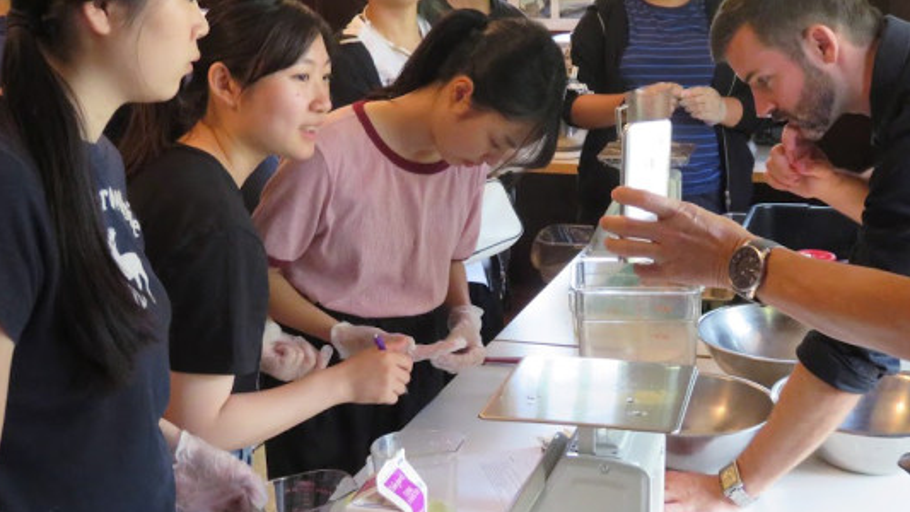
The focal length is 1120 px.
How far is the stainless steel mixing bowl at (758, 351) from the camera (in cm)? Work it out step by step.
Endpoints: (698, 325), (797, 360)
Actual size ≈ 18.4 cm
Size in pixels = √((797 − 698)² + (360 − 325)²) = 105 px
Depth = focal length × actual size / size in pixels = 1120 × 18.4 / 105 = 196.3 cm
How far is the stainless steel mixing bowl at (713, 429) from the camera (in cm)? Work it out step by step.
Endpoints: (740, 378), (695, 472)
Actual size ≈ 14.6 cm
Size in pixels = √((740 − 695)² + (472 − 378)²) = 104 px
Depth = focal length × actual size / size in pixels = 1120 × 14.6 / 104 = 157.2 cm
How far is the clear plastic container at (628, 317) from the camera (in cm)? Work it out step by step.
Endpoints: (571, 310), (701, 310)
Actual size ≈ 20.0 cm
Size in pixels = 701 − 571 = 130 px
Depth = focal length × actual size / size in pixels = 1120 × 20.0 / 130 = 172.3 cm
